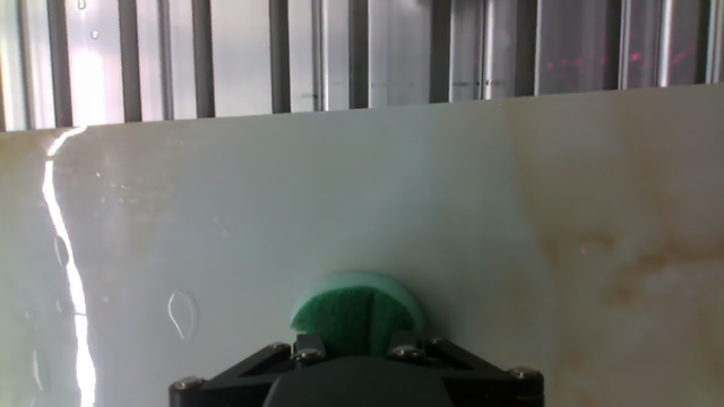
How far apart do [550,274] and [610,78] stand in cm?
9.8

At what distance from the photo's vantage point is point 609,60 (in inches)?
9.55

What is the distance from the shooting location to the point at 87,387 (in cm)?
28.9

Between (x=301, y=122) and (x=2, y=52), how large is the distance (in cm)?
16.6

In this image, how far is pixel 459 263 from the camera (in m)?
0.259

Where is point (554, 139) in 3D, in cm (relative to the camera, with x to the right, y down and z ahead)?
(9.2, -2.9, 24.8)

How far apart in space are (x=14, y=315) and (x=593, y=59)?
13.27 inches

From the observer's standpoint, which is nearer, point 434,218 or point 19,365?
point 434,218

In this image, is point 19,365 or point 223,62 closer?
point 223,62

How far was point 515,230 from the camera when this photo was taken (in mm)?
255

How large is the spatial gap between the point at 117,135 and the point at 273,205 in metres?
0.091

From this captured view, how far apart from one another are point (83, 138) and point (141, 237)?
0.200 ft

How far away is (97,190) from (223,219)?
7.1 centimetres

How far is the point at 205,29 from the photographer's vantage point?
260 millimetres

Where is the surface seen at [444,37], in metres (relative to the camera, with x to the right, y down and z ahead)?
(0.038, -0.079, 0.249)

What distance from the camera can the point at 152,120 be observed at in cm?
26.9

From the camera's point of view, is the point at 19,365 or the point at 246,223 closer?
the point at 246,223

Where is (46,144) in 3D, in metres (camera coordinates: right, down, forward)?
(-0.171, -0.030, 0.275)

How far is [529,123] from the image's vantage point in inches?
9.79

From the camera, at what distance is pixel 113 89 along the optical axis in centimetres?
26.9

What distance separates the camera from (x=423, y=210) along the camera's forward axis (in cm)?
25.8
